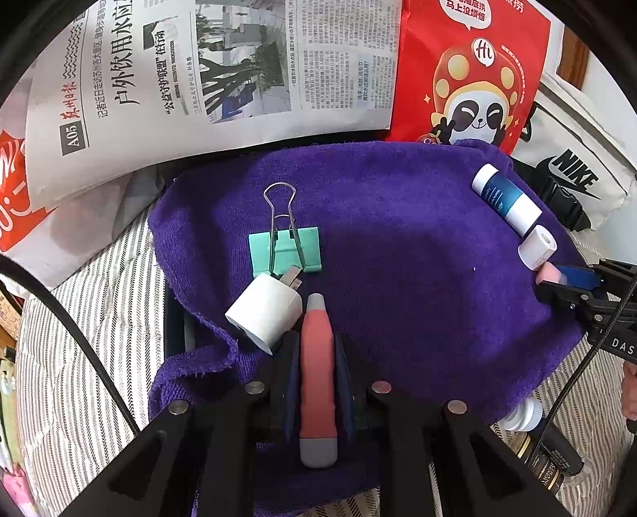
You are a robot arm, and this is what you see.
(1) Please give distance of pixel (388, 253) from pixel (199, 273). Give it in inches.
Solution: 5 inches.
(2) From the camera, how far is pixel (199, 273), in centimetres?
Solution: 12 centimetres.
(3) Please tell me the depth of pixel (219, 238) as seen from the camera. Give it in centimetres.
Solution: 16 centimetres.
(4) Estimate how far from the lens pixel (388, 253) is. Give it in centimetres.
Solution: 16 centimetres.
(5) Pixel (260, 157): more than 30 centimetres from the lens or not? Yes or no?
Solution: No.
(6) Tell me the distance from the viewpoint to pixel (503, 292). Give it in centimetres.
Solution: 15 centimetres.
